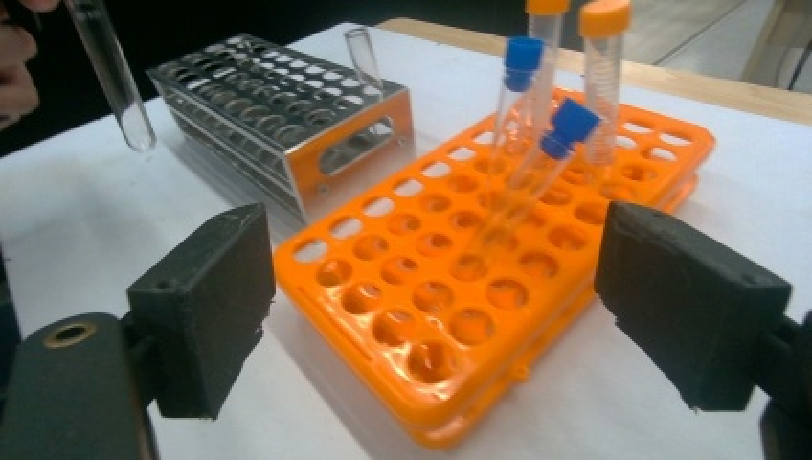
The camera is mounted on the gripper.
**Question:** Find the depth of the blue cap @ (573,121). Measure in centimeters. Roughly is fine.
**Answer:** About 15 centimeters.

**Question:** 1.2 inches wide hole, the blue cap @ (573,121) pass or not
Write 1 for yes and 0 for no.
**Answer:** 1

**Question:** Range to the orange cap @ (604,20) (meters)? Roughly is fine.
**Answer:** About 0.18 meters.

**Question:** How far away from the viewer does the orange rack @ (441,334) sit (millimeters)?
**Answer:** About 168 millimeters.

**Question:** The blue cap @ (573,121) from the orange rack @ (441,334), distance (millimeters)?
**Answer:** About 96 millimeters.

